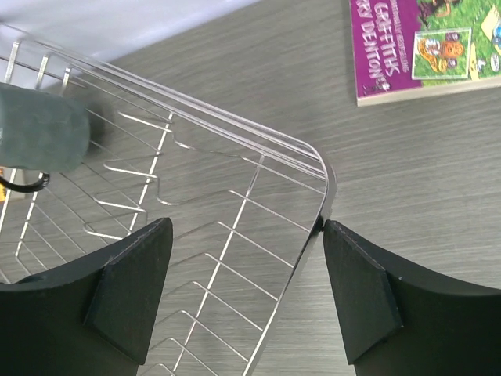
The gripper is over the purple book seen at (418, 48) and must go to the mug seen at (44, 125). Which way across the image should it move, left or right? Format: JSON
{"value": "left"}
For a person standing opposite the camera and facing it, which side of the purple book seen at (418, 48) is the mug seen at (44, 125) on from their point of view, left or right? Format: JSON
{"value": "right"}
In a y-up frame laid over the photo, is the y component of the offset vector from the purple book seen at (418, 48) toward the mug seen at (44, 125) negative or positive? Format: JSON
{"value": "negative"}
